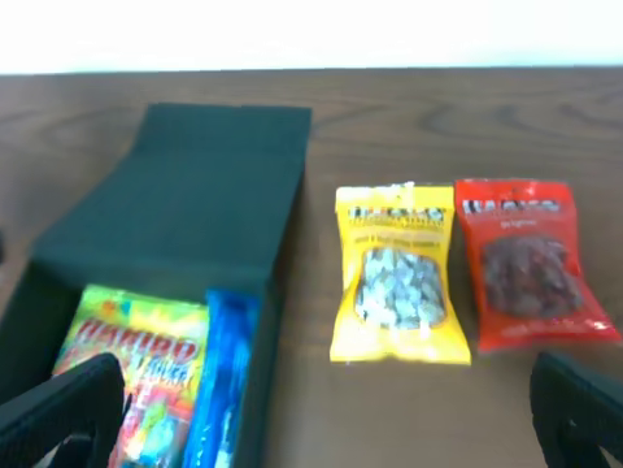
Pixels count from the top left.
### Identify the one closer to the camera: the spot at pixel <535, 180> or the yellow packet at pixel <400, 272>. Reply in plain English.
The nearer one is the yellow packet at pixel <400, 272>.

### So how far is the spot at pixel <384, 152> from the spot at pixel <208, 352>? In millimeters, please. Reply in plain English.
About 276 mm, straight-line.

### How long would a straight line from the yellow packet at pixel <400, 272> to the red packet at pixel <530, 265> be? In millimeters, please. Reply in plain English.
112 mm

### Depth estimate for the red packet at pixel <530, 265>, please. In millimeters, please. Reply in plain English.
The camera is 358 mm from the red packet at pixel <530, 265>.

